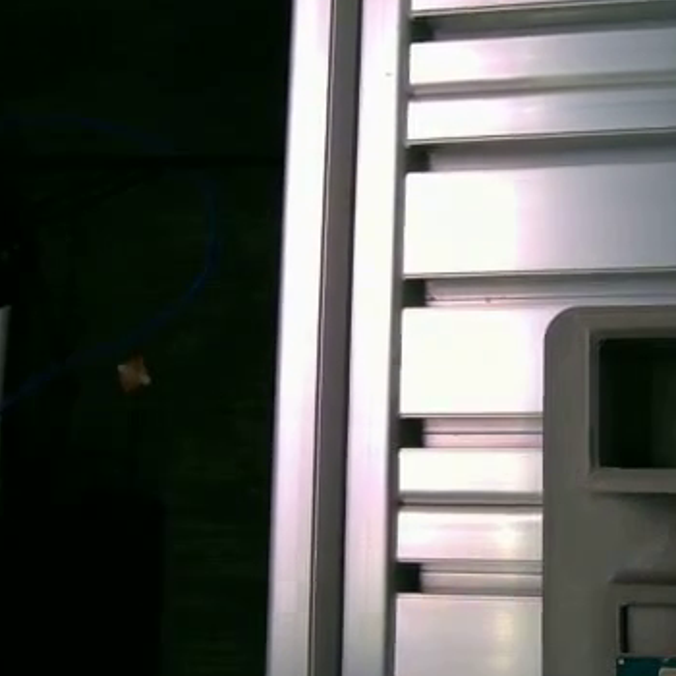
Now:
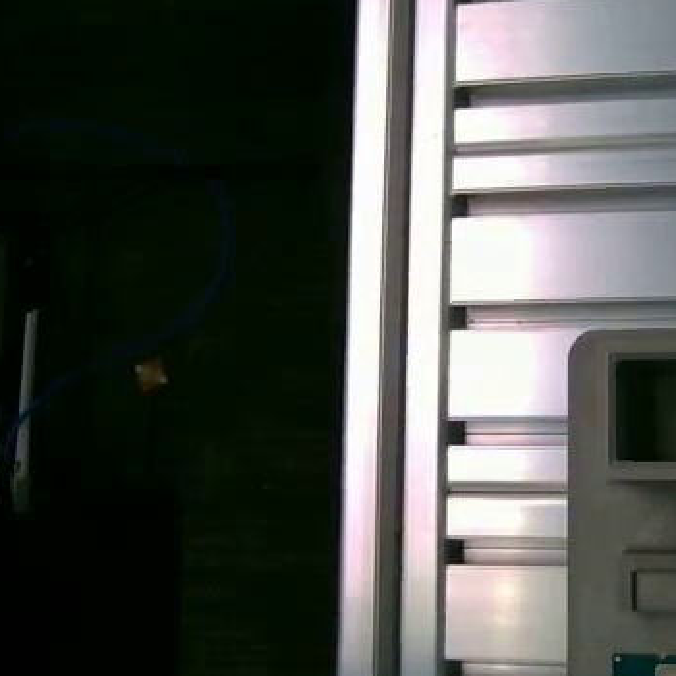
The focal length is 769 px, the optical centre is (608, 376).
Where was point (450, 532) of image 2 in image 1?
[402, 552]
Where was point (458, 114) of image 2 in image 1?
[415, 50]
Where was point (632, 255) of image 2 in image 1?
[622, 217]
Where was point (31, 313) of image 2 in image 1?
[3, 309]
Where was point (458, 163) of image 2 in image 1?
[415, 107]
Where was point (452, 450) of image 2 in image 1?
[405, 454]
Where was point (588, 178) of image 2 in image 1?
[569, 125]
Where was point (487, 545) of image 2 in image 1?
[446, 570]
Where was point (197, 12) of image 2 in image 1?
[183, 0]
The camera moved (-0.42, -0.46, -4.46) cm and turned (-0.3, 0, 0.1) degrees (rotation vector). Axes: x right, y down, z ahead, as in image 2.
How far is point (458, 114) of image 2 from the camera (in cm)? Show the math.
Same point in image 1: (415, 50)
Lens distortion: small
Without the rotation = (415, 50) rotated by (0.3, 0, -0.1) degrees = (414, 46)
Disparity in y = 46 − 114 = -68 px
Pixels from centre = 46 − 376 = -330 px
Depth = (focal length × move down − pixels from centre × move ahead) ÷ disparity = (769 × (-0.46) − (-330) × (-4.46)) ÷ (-68) = (-353.74 − 1471.8) ÷ (-68) = -1825.54 ÷ (-68) = 26.8 cm
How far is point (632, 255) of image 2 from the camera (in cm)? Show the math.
Same point in image 1: (622, 217)
Lens distortion: small
Without the rotation = (622, 217) rotated by (0.3, 0, -0.1) degrees = (622, 213)
Disparity in y = 213 − 255 = -42 px
Pixels from centre = 213 − 376 = -163 px
Depth = (focal length × move down − pixels from centre × move ahead) ÷ disparity = (769 × (-0.46) − (-163) × (-4.46)) ÷ (-42) = (-353.74 − 726.98) ÷ (-42) = -1080.72 ÷ (-42) = 25.7 cm
